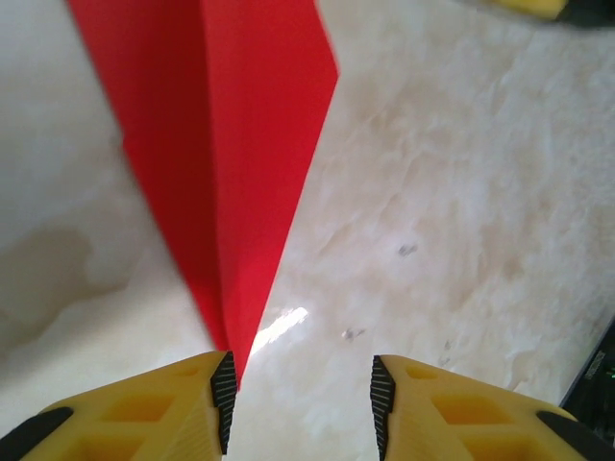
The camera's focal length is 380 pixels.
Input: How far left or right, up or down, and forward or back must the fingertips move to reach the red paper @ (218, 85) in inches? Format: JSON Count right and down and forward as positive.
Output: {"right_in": -1.2, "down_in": -2.4, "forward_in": 2.9}
